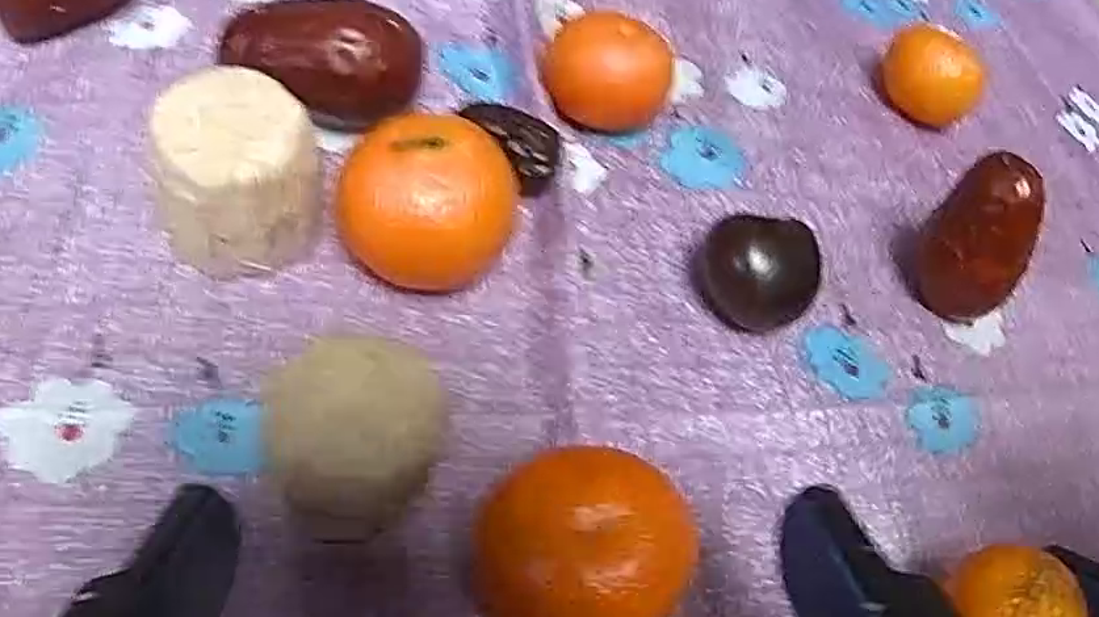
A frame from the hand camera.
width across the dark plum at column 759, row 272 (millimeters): 30
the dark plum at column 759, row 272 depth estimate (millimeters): 165
